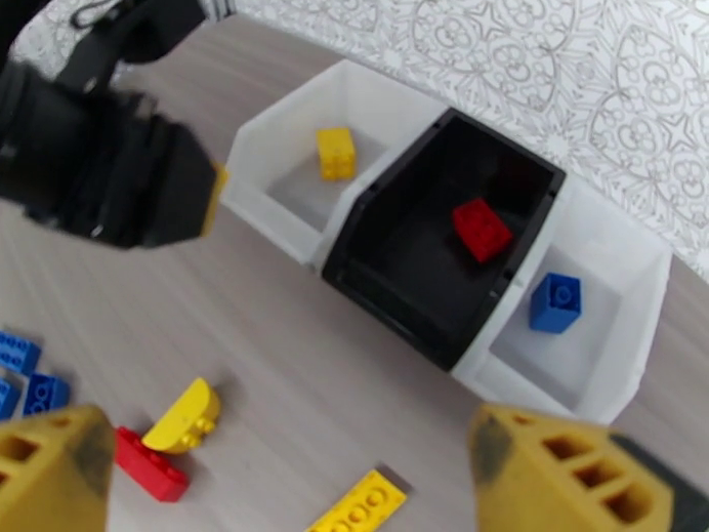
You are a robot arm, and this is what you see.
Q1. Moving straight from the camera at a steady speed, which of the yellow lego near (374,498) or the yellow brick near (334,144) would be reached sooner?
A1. the yellow lego

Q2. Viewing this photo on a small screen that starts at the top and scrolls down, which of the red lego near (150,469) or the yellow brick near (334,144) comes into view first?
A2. the yellow brick

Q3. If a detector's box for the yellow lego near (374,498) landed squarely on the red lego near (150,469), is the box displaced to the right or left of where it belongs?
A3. left

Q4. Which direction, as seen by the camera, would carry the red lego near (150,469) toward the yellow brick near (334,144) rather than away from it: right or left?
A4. right

